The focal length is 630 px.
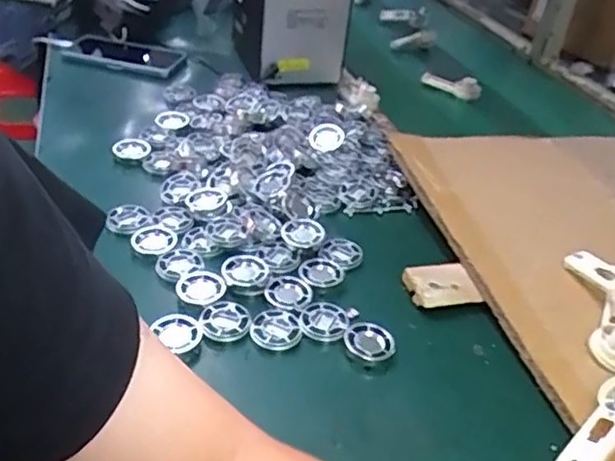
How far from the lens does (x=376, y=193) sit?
656 millimetres

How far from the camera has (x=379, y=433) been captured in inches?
18.08

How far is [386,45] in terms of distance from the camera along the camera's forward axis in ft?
3.839

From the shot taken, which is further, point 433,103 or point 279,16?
point 433,103

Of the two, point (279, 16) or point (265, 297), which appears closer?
point (265, 297)

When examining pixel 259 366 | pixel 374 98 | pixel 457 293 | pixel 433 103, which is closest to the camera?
pixel 259 366

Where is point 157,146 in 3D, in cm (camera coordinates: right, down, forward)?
(-17.1, -9.6, 72.2)

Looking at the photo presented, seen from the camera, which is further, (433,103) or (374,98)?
(433,103)

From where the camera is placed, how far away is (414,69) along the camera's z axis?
103.7 centimetres

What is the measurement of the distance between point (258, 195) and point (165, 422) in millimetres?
373

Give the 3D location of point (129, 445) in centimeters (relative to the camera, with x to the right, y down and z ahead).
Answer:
(-7.5, 9.1, 26.7)

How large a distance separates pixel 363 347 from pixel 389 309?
5.5 centimetres

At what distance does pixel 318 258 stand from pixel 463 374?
6.37 inches

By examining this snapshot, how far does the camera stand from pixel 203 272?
0.538 m

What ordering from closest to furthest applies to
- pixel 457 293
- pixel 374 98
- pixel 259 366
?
1. pixel 259 366
2. pixel 457 293
3. pixel 374 98

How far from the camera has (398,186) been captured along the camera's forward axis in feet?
2.205

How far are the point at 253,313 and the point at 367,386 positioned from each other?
106mm

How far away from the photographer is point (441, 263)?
58.2 cm

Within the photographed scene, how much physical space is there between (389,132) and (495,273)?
246 mm

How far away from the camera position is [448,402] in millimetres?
472

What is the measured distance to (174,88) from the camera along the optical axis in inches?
33.42

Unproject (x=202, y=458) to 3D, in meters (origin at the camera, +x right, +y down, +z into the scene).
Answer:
(-0.047, 0.102, 0.284)

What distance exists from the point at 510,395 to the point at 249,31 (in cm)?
64.4
